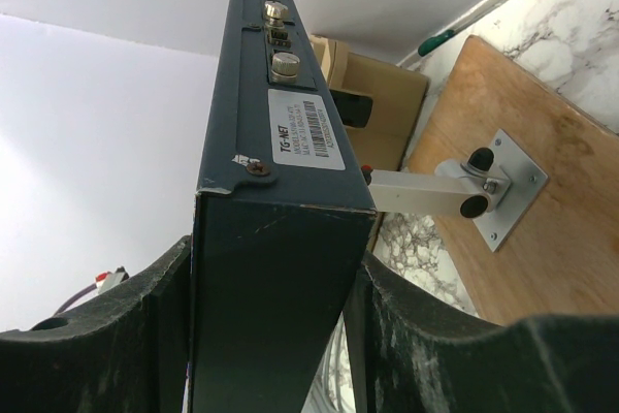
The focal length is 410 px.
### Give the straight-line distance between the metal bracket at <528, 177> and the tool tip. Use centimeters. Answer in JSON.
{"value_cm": 34.8}

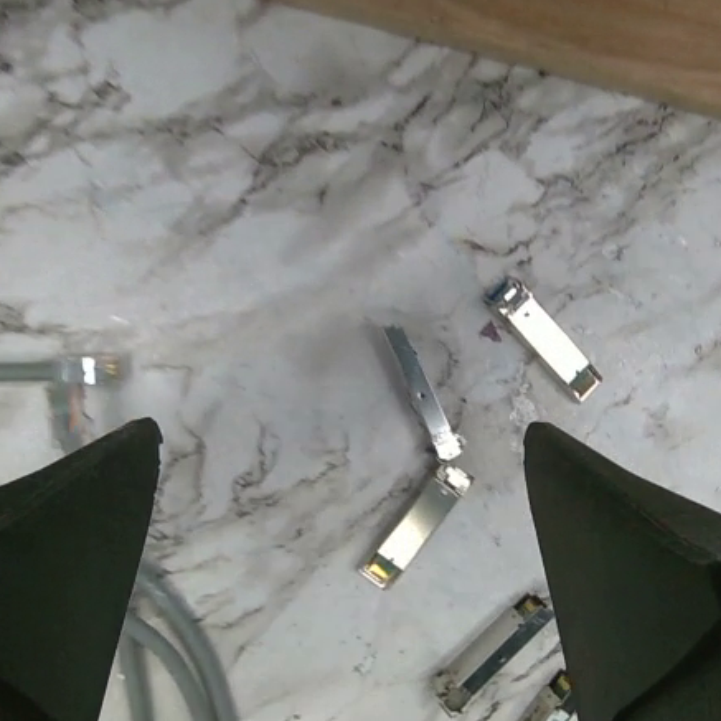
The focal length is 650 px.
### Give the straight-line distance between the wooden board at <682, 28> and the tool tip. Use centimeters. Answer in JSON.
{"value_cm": 22.6}

